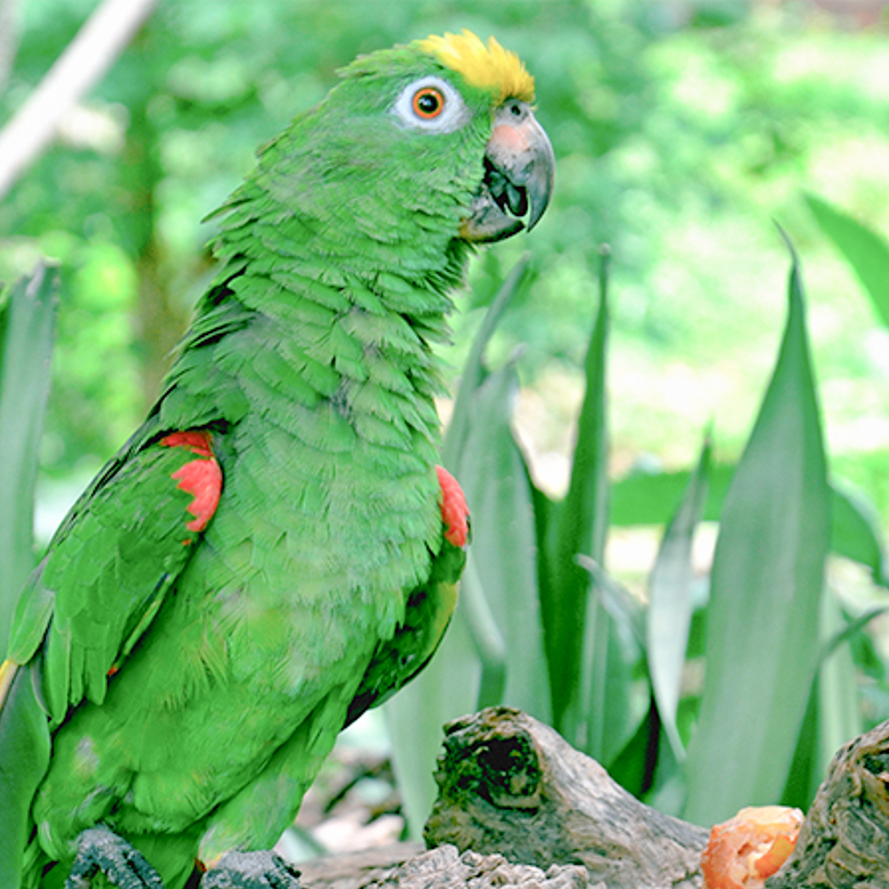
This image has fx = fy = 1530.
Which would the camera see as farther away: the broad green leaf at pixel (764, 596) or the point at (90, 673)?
Farther: the broad green leaf at pixel (764, 596)
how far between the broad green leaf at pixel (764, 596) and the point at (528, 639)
Around 4 in, point to point.
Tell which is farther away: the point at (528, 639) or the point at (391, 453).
The farther one is the point at (528, 639).
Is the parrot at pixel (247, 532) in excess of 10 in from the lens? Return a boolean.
True
